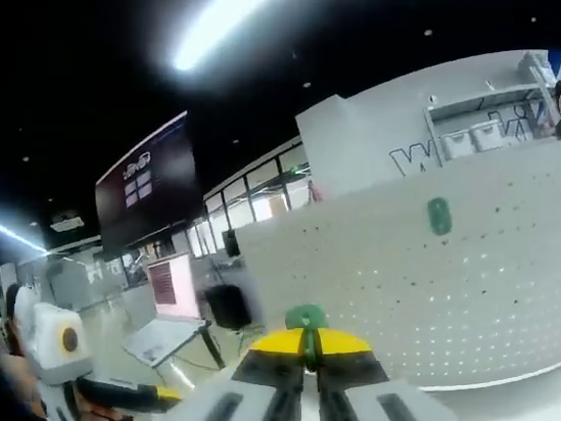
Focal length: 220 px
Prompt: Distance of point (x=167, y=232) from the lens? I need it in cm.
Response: 60.9 centimeters

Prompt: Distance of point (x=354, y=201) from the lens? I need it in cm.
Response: 28.4 centimeters

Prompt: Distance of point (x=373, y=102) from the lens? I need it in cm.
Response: 245.9 centimeters

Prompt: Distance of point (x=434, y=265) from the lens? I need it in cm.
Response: 21.6 centimeters

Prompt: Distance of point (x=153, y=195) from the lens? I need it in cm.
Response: 60.9 centimeters

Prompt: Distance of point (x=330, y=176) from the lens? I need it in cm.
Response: 286.7 centimeters

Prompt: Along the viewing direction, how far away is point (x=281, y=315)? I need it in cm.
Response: 42.0 centimeters

